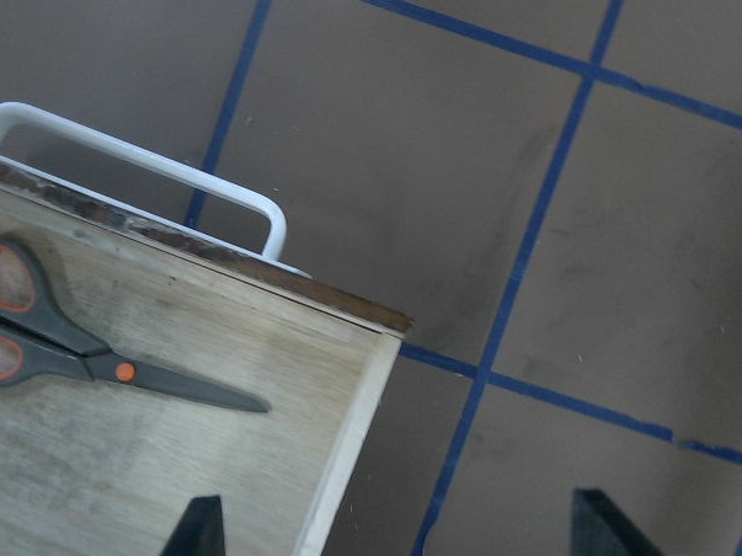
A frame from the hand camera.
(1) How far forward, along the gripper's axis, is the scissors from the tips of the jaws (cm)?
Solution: 14.7 cm
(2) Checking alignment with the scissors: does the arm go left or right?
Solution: left
